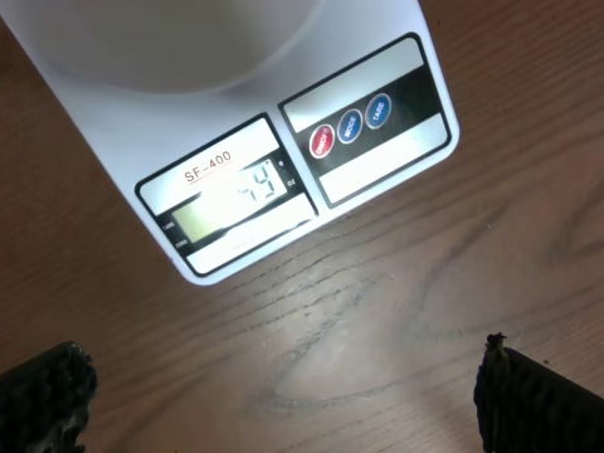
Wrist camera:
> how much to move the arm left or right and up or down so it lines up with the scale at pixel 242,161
2.0cm left, 1.8cm up
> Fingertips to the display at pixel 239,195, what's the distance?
10.7cm
